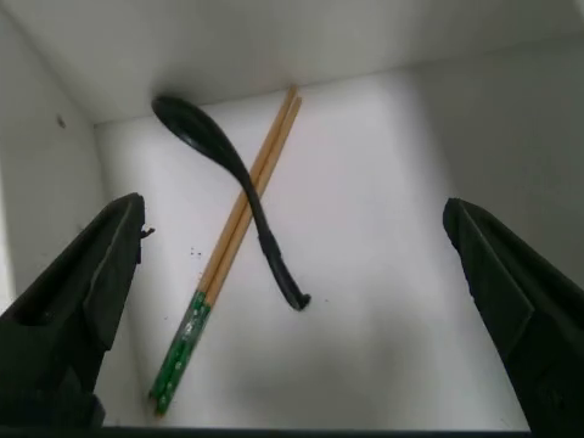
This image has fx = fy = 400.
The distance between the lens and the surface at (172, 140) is 28.6cm.
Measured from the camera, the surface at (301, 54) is 25.9cm away.
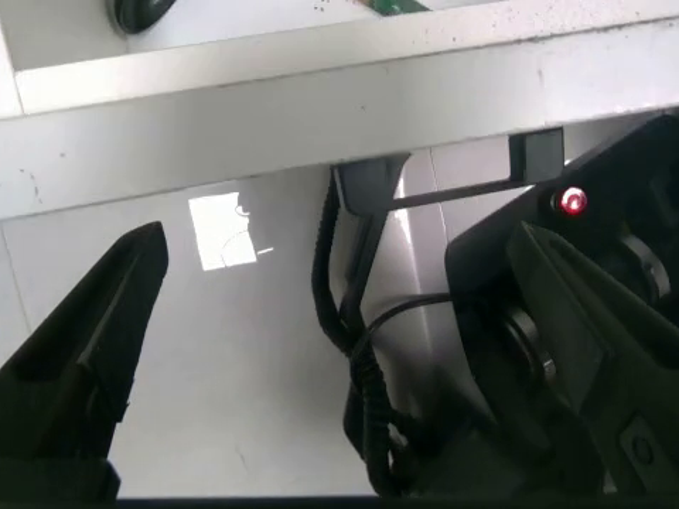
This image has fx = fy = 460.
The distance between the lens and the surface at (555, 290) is 10.6cm.
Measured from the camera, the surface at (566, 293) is 10.1cm away.
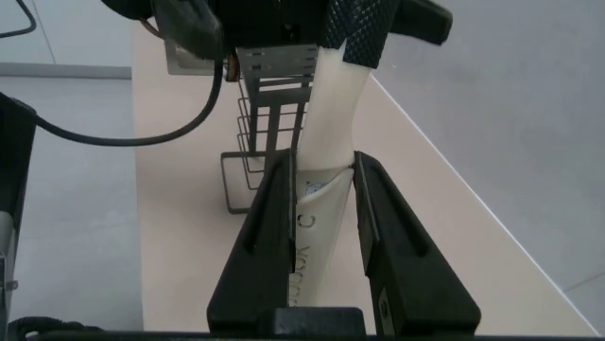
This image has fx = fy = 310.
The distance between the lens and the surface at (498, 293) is 49.2cm.
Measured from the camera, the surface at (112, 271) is 115.2cm away.
